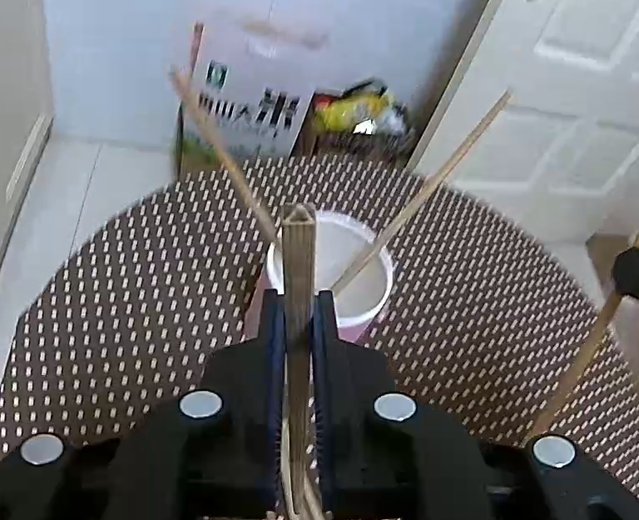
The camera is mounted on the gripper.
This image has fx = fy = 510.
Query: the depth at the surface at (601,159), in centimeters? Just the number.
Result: 122.3
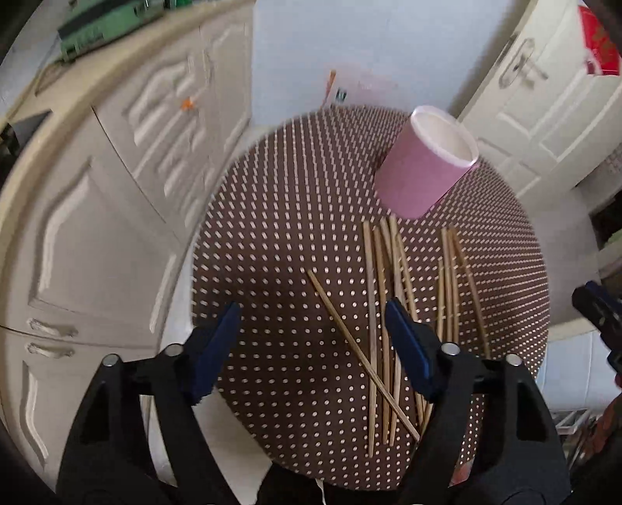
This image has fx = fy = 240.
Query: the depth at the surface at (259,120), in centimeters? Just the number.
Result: 119.6
